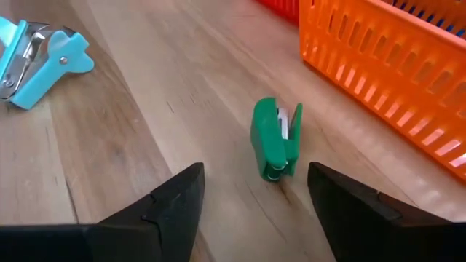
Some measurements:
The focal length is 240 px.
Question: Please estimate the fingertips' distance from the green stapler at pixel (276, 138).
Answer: 1.7 cm

